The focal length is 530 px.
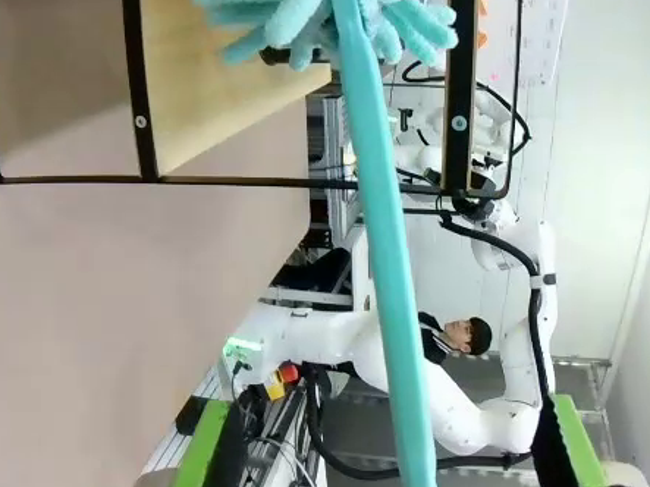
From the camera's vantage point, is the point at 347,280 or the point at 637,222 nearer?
the point at 347,280

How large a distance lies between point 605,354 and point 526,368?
3.423m

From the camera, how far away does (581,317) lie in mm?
3790

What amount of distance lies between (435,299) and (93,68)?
12.193 feet

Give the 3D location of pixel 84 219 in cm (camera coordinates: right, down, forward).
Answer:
(-23.2, -2.5, 47.6)

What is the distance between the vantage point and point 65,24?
0.410 metres

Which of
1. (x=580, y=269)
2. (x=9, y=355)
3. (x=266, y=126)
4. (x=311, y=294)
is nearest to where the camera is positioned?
(x=9, y=355)

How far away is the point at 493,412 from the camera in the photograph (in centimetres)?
103.0

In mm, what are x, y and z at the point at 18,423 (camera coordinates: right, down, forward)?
(-267, 149, 386)

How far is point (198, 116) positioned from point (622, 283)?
3.963 m

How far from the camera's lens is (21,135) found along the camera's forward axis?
0.384 m

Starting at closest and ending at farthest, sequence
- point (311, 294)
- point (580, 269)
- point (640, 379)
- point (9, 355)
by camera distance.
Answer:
point (9, 355)
point (311, 294)
point (640, 379)
point (580, 269)

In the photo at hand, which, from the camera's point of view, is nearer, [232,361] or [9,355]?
[9,355]

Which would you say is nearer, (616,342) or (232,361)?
(232,361)

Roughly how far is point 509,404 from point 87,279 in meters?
0.882

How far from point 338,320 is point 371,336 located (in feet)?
0.327

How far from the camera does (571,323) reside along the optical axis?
3843 mm

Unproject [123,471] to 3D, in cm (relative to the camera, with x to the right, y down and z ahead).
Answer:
(-23.4, 25.5, 53.7)

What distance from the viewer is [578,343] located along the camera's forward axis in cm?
389.6

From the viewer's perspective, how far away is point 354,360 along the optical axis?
103.5 centimetres

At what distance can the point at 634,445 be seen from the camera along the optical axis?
10.072 ft

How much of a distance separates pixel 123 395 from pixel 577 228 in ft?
11.812

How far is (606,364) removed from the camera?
12.626 feet
